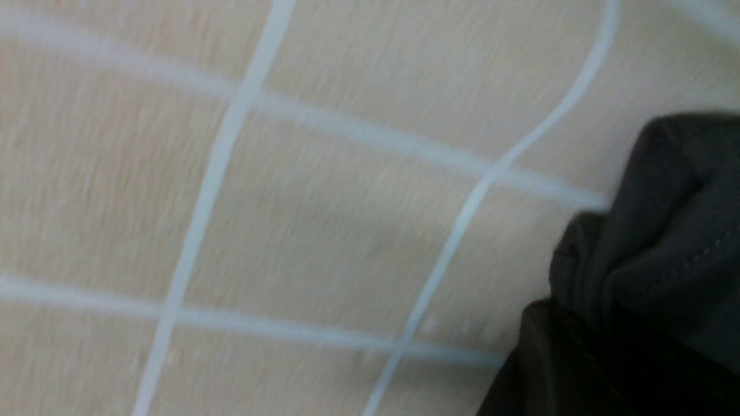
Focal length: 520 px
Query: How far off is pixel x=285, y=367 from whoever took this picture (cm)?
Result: About 11 cm.
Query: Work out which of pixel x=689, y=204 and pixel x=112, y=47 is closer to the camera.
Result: Pixel x=112, y=47.
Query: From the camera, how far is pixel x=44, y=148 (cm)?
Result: About 8 cm.
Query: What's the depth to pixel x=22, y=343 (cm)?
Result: About 9 cm.
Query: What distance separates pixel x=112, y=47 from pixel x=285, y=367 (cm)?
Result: About 7 cm.
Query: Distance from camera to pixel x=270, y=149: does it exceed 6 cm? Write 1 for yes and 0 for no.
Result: 1
